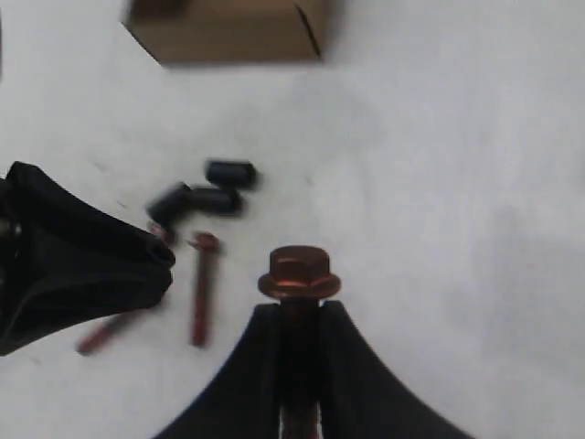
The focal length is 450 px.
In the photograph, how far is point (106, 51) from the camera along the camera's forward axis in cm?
41.3

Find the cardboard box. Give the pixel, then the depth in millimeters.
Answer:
[229,32], 333 millimeters

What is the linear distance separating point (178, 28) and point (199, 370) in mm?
246

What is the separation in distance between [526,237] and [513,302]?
0.039 meters

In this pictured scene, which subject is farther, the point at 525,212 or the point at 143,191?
the point at 143,191

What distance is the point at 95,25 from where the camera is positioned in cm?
42.6

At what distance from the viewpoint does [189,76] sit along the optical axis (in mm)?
376

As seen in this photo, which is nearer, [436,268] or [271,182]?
[436,268]

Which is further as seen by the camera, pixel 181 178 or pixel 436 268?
pixel 181 178

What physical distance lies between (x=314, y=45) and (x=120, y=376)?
0.901 feet

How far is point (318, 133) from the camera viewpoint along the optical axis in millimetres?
327

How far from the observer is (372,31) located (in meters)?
0.339

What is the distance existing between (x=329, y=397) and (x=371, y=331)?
19.5 cm

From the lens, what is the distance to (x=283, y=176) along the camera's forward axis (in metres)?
0.325

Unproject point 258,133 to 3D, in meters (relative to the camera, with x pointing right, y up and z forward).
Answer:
(-0.030, 0.051, 0.342)

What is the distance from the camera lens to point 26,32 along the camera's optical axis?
0.452 meters

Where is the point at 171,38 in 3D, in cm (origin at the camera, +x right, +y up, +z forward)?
(-9.8, 12.5, 35.1)

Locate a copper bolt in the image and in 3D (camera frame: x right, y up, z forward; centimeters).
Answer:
(298, 273), at (0.0, -1.7, 10.4)

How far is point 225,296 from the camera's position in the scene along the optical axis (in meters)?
0.311
